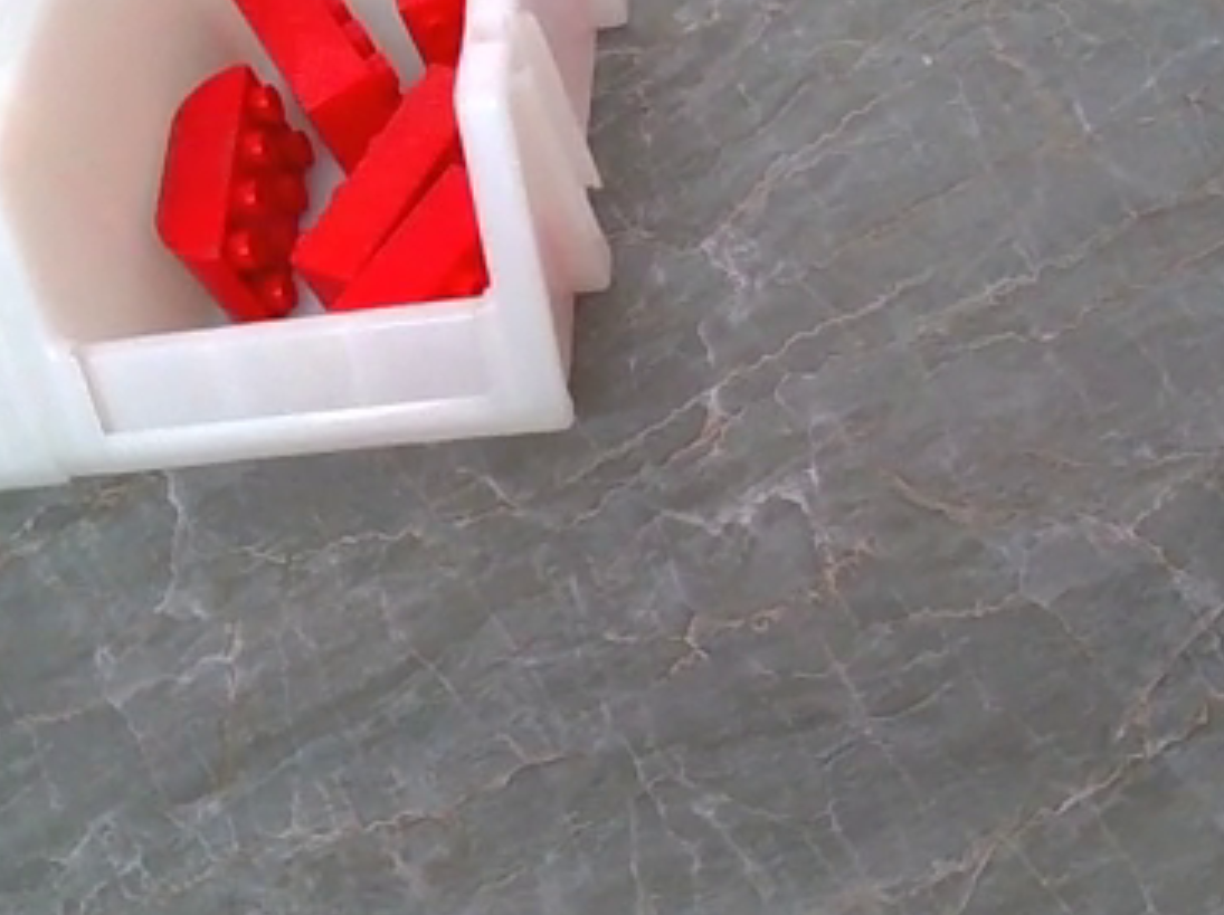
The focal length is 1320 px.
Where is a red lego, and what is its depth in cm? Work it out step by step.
Pixel: (233, 202)
Endpoints: (163, 184), (307, 199)
Span in the image = sqrt((307 - 163)**2 + (199 - 184)**2) = 145 px
Real span ~ 3.4 cm
Distance = focal length * real span / span in the image = 1320 * 3.4 / 145 = 31.0 cm
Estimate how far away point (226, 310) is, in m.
0.32
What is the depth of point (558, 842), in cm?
26.4
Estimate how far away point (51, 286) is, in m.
0.28
